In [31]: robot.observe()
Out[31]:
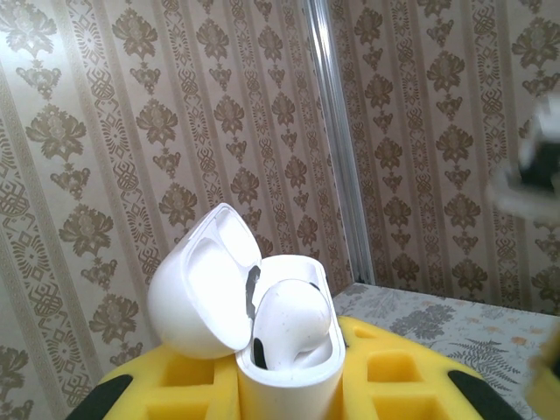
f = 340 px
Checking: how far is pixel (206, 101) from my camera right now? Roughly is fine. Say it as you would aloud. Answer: Sixty centimetres
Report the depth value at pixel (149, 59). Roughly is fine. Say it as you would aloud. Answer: Fifty-three centimetres
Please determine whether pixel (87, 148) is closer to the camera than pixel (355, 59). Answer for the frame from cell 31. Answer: Yep
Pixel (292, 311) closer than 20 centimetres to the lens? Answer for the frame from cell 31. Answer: Yep
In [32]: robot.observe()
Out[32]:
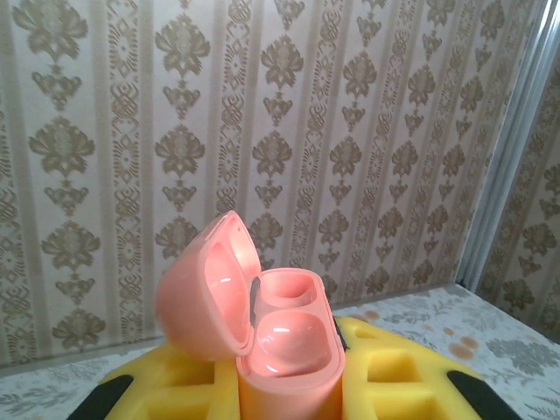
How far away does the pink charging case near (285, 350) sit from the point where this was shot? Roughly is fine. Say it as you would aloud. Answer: Seven centimetres
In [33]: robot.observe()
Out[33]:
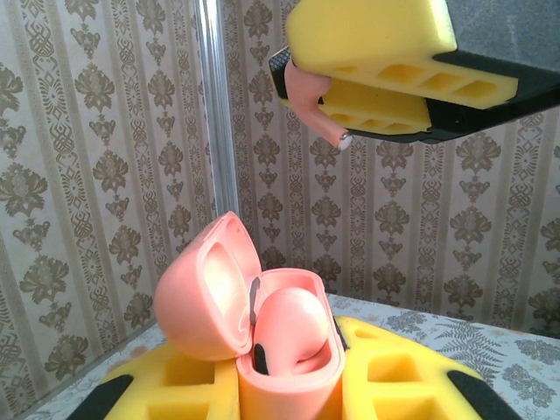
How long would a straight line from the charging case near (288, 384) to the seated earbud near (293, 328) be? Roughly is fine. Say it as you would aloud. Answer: One centimetre
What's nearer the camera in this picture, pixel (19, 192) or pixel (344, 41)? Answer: Pixel (344, 41)
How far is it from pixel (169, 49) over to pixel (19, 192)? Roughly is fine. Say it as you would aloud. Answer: Thirty-eight centimetres
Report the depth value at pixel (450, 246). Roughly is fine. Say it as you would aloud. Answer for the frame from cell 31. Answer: Seventy-one centimetres
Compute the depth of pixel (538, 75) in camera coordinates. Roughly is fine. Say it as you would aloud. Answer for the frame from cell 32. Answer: Seventy centimetres
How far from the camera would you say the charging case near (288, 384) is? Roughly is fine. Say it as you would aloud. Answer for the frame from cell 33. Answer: Six centimetres
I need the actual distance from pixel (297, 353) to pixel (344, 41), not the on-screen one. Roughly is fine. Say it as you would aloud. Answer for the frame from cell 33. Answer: Seven centimetres
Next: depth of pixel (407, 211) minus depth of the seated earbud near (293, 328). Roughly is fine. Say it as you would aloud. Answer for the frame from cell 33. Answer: Sixty centimetres
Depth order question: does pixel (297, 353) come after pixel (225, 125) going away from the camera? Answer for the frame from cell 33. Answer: Nope
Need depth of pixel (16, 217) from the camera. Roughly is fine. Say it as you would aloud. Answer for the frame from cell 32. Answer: Forty-two centimetres
